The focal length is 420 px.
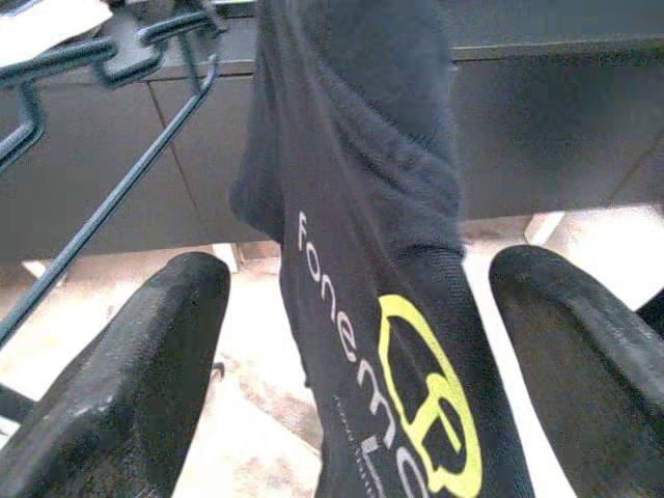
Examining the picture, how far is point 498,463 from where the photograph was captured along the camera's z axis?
76 millimetres

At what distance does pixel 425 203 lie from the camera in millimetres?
92

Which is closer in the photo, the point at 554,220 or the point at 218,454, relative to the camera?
the point at 218,454

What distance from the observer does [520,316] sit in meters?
0.088

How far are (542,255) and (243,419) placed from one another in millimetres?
779

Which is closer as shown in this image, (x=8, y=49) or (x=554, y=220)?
(x=8, y=49)

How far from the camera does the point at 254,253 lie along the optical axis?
95.7 cm

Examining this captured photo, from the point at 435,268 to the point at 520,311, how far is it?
0.065ft

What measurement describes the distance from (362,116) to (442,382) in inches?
2.47

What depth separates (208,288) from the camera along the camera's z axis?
0.085 m

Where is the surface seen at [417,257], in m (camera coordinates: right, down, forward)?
(0.018, 0.002, 0.091)

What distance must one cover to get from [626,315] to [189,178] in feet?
1.910

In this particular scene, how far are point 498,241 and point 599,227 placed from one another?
255 millimetres

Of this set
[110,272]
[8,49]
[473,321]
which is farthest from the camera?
[110,272]

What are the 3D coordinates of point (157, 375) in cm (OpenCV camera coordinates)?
(-2.7, 1.9, 6.3)

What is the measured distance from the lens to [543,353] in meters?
0.081

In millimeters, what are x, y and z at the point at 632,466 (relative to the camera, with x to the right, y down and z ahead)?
(44, 32, 62)

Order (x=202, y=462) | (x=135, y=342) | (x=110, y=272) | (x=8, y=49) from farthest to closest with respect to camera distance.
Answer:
(x=110, y=272), (x=202, y=462), (x=8, y=49), (x=135, y=342)

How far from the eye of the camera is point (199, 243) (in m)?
0.718

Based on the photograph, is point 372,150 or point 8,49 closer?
point 372,150

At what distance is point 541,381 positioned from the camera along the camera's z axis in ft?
0.278

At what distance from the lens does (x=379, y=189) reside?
0.098m
